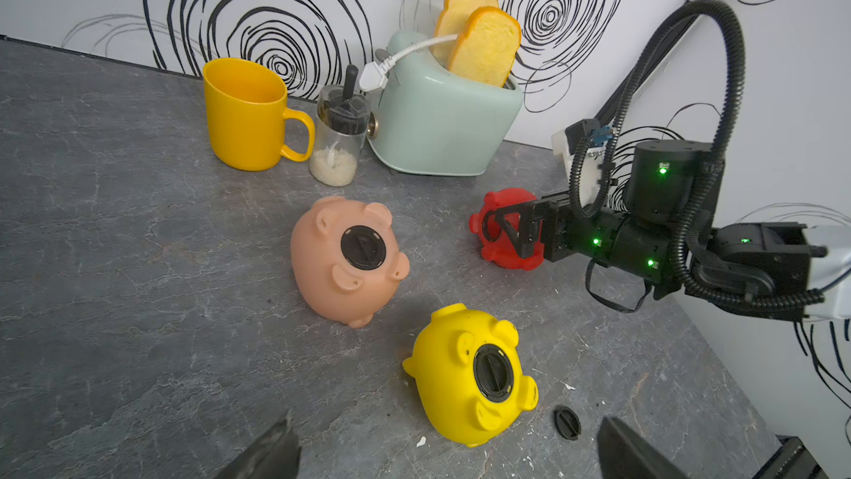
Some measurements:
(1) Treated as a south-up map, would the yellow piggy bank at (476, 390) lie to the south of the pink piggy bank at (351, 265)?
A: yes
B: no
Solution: B
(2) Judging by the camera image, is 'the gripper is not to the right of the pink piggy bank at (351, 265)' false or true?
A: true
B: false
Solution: B
